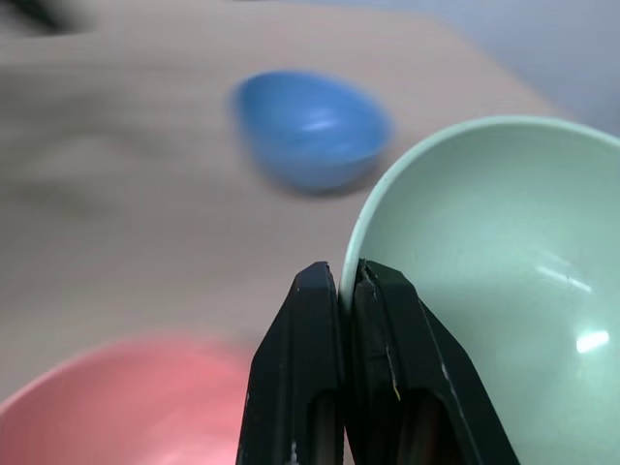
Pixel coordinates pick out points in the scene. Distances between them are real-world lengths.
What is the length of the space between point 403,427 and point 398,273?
31 mm

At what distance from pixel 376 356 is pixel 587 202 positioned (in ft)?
0.365

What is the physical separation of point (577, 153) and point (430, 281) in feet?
0.205

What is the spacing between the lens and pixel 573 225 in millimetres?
133

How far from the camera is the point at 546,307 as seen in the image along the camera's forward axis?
0.137 m

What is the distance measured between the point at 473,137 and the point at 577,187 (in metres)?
0.047

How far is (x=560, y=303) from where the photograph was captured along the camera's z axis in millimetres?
137

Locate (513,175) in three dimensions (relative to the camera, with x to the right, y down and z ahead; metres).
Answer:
(0.069, -0.019, 0.126)

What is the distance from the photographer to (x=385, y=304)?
7.2cm

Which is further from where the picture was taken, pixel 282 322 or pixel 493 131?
pixel 493 131

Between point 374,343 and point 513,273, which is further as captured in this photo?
point 513,273

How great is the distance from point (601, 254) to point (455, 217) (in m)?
0.057

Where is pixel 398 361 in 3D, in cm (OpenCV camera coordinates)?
(1.5, 2.1, 6.1)

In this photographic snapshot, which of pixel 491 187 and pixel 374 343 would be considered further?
pixel 491 187

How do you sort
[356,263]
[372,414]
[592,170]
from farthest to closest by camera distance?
[592,170] > [356,263] > [372,414]

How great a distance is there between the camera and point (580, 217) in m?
0.132

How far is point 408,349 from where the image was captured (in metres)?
0.063

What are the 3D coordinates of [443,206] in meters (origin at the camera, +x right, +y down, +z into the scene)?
(0.045, -0.008, 0.123)

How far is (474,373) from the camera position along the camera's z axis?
61 mm

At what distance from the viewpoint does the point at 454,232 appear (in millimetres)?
128

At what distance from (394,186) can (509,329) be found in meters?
0.073

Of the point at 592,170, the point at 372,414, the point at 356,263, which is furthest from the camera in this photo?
the point at 592,170

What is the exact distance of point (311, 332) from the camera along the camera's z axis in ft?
0.219
